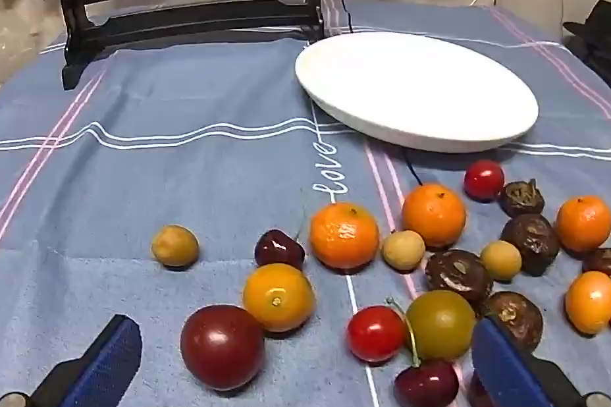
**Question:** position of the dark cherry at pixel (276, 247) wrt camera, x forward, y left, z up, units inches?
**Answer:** [9.1, 0.7, -0.9]

